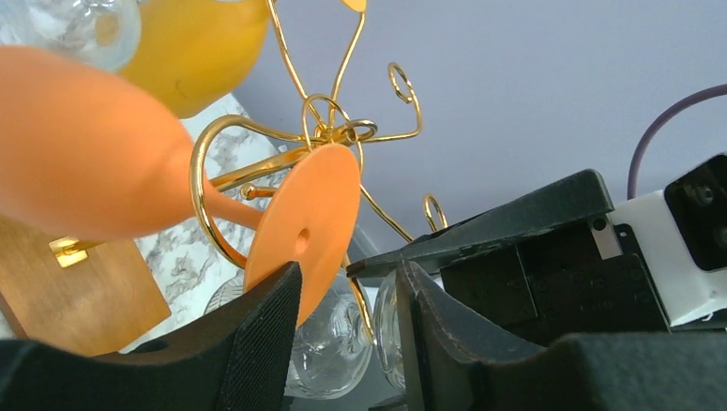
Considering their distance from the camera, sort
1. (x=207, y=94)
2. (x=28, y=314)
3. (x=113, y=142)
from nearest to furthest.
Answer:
(x=113, y=142)
(x=207, y=94)
(x=28, y=314)

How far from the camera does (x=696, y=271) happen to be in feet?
0.570

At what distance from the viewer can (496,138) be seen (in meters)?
0.657

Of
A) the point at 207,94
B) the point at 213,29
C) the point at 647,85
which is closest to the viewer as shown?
the point at 213,29

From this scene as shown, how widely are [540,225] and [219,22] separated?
0.756ft

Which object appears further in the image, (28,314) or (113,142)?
(28,314)

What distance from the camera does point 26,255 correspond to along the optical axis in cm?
34.6

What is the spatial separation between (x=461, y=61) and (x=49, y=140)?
0.543 meters

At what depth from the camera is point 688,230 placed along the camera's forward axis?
0.576 feet

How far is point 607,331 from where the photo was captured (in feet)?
0.601

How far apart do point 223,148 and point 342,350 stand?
0.469 metres

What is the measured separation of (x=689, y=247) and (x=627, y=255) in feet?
0.082

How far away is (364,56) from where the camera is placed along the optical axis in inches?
24.08

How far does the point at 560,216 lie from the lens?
18.7cm

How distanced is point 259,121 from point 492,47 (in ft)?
1.309

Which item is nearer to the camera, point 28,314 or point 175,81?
point 175,81

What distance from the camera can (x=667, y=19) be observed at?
0.495 meters

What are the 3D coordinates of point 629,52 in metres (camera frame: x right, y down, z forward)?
(0.348, -0.200, 0.528)

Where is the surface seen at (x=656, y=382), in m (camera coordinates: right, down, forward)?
(0.023, 0.014, 0.031)

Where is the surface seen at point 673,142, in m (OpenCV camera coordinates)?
(0.461, -0.094, 0.596)

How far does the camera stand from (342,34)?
0.597m

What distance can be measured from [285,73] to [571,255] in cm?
55.5

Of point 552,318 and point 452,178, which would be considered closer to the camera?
point 552,318
